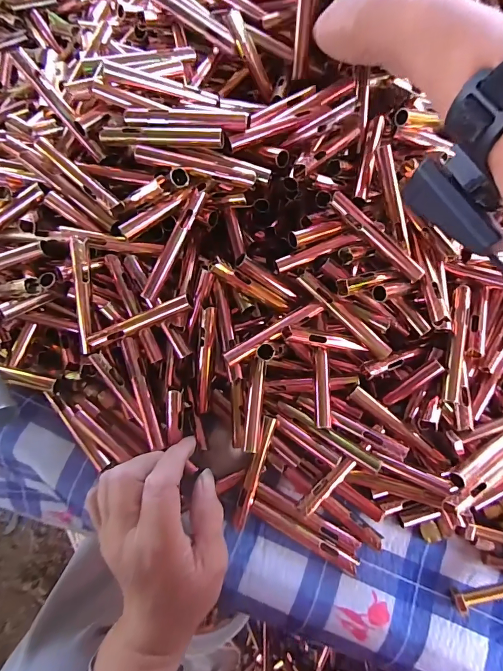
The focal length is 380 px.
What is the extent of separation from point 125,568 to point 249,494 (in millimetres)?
90

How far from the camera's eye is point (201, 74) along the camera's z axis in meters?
0.301

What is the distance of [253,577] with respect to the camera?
10.67 inches

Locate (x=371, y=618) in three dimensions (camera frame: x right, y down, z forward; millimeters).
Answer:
(82, 194, 260)

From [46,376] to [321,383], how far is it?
0.724 feet

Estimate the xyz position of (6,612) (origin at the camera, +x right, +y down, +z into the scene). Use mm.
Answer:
(-459, 517, 709)

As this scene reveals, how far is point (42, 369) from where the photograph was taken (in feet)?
1.000

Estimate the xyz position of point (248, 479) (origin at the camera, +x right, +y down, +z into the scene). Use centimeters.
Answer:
(-0.2, 10.4, 27.4)

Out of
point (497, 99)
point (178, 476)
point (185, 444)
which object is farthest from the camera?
point (185, 444)

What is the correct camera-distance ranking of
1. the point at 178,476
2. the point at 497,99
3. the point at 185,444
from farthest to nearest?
the point at 185,444 > the point at 178,476 > the point at 497,99

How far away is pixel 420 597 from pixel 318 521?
86 millimetres

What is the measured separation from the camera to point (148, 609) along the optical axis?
9.27 inches

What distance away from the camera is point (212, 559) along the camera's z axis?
0.818 feet

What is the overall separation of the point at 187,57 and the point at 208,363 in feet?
0.763

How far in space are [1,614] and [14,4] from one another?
3.169ft

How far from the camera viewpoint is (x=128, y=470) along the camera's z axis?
0.240 metres

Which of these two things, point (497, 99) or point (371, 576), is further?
point (371, 576)

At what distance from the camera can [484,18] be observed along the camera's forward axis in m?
0.190

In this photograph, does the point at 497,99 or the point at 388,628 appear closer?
the point at 497,99

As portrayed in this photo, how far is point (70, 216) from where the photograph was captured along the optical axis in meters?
0.271

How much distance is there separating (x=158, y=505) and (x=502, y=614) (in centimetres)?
24.9

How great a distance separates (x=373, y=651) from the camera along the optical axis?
0.260 metres
